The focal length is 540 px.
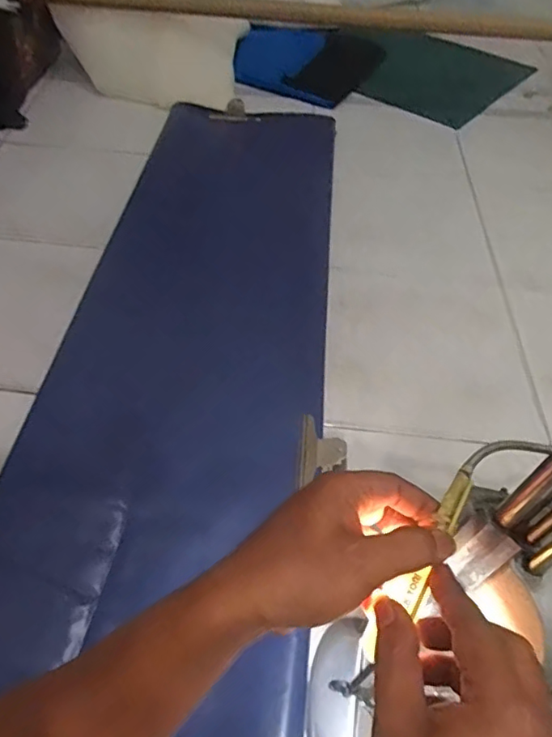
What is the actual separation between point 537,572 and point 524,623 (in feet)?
0.093

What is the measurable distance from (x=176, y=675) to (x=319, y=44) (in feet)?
6.220

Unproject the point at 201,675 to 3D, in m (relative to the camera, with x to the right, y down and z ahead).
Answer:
(-0.040, 0.163, 0.274)

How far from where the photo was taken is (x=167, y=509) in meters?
0.739

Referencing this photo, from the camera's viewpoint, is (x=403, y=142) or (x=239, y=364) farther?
(x=403, y=142)

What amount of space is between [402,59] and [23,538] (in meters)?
1.716

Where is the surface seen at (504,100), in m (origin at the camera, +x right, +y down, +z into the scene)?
(0.679, -0.798, 1.744)

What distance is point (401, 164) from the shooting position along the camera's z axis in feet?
4.787

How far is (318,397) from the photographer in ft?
2.884

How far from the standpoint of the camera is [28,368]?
4.312 feet

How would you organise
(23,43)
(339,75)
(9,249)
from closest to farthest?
(9,249)
(23,43)
(339,75)

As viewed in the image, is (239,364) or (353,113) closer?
(239,364)

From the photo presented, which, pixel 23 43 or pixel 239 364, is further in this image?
pixel 23 43

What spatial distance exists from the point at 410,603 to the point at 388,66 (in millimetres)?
1791

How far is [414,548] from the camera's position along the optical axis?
0.279 meters

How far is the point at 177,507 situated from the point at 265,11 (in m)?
1.610

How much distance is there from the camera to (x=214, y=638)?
10.39 inches

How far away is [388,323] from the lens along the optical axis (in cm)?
101.7

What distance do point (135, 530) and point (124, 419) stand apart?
16.1 centimetres

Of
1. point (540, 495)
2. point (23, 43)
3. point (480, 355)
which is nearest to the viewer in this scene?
point (540, 495)

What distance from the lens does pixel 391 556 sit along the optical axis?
0.273m

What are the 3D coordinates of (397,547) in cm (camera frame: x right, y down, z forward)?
(6.1, 9.2, 27.6)

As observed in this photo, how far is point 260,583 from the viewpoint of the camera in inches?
10.43
